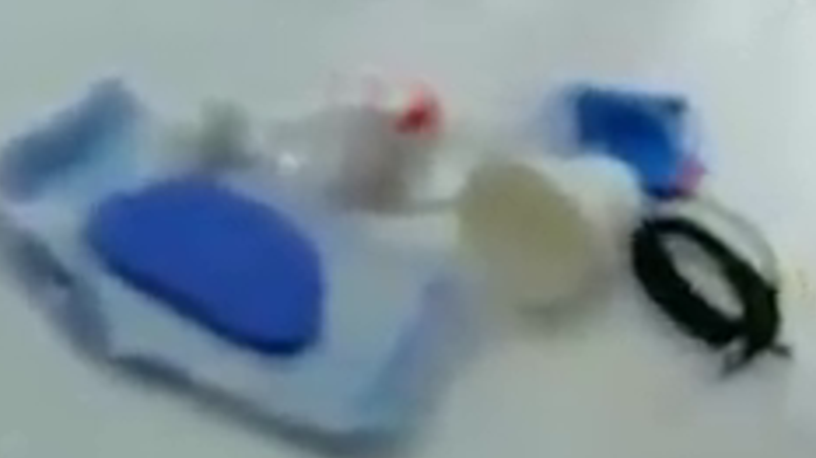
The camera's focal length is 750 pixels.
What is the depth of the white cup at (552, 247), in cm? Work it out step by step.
Real span: about 7.0 cm
Edge pixels: (549, 160), (555, 310)
Apparent span = sqrt((555 - 549)^2 + (310 - 160)^2) = 150 px
Distance from the camera = focal length * real span / apparent span = 750 * 7.0 / 150 = 35.0 cm
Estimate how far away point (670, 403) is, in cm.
34.0
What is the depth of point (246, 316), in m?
0.282
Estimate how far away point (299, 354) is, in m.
0.283
